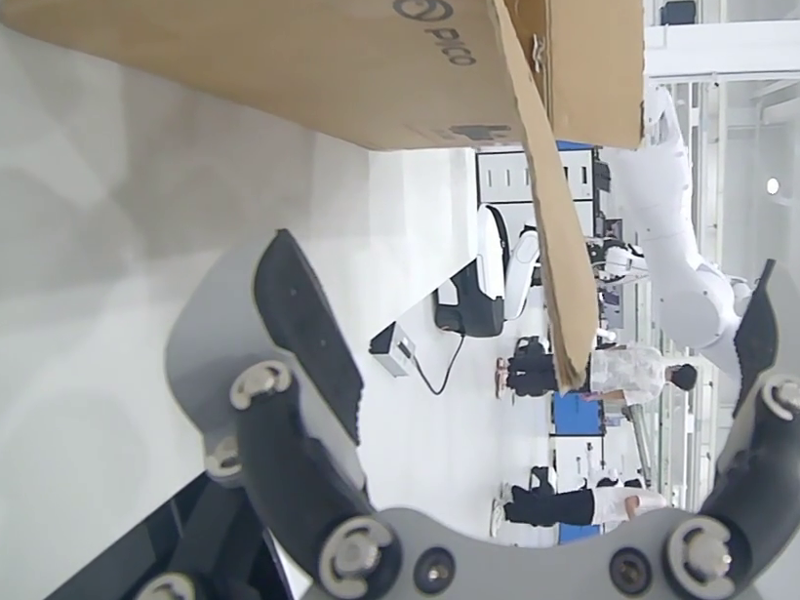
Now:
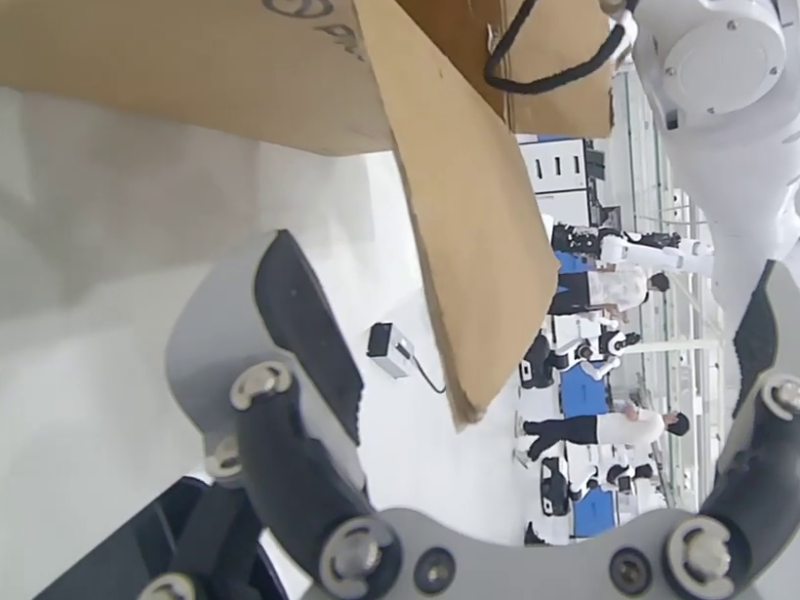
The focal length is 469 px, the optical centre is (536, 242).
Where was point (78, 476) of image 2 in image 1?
[148, 438]
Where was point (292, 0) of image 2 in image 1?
[420, 4]
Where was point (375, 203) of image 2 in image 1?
[406, 198]
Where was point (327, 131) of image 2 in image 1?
[383, 125]
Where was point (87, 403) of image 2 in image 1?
[161, 368]
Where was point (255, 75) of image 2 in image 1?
[346, 68]
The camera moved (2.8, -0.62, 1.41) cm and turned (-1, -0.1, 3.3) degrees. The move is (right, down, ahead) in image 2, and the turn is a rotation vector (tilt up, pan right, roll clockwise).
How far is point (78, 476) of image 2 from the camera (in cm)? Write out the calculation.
Same point in image 1: (148, 438)
Lens distortion: too large to triangulate
Depth ≈ 18.1 cm
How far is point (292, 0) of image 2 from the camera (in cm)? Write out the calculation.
Same point in image 1: (420, 4)
Lens distortion: too large to triangulate
Depth ≈ 12.7 cm
